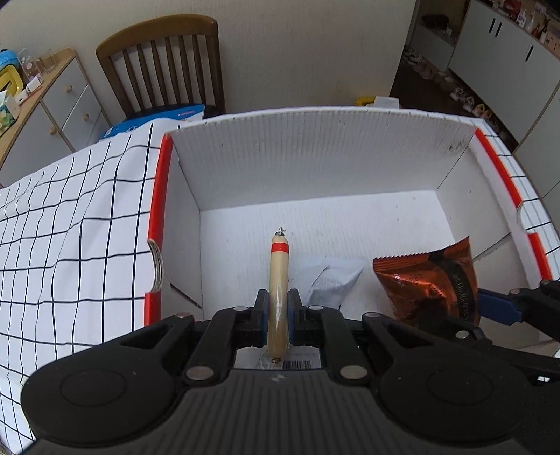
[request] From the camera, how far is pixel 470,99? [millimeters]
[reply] 1572 millimeters
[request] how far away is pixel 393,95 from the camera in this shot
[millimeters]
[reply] 1633 millimeters
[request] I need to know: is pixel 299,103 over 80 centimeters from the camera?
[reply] yes
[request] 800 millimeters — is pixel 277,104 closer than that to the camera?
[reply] no
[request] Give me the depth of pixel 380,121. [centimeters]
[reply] 18.6 centimeters
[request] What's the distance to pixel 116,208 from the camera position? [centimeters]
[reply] 26.5 centimeters
